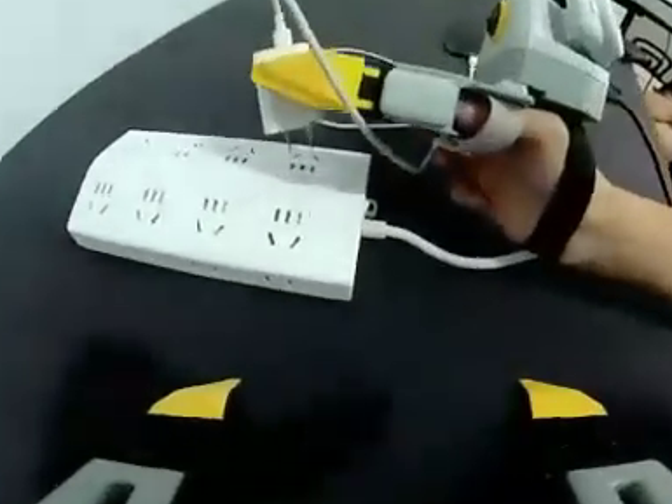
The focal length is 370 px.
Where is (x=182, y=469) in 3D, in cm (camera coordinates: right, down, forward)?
(-3.5, 4.8, 6.6)

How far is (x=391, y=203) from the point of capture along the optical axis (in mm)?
256

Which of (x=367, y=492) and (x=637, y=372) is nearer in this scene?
(x=367, y=492)

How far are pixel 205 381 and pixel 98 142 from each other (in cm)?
25.3

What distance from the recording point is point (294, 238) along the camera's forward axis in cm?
20.3

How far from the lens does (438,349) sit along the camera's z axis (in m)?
0.199

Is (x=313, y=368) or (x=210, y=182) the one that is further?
(x=210, y=182)

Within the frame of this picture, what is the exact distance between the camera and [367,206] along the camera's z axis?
250 mm

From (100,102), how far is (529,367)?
1.526 ft

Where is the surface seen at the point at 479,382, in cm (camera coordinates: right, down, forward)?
(7.9, 7.5, 18.8)

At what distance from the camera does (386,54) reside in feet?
1.236

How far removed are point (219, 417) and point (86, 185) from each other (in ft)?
0.700

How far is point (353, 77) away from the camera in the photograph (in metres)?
0.152

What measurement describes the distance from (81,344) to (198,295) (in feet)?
0.294

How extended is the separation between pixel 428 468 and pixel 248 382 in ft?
0.343

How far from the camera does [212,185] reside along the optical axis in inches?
8.53

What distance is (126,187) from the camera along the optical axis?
0.705ft

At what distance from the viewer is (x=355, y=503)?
0.154 meters

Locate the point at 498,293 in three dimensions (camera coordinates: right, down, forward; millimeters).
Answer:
(103, 28, 219)

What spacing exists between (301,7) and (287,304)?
17.84 inches

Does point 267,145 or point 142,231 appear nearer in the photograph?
point 142,231
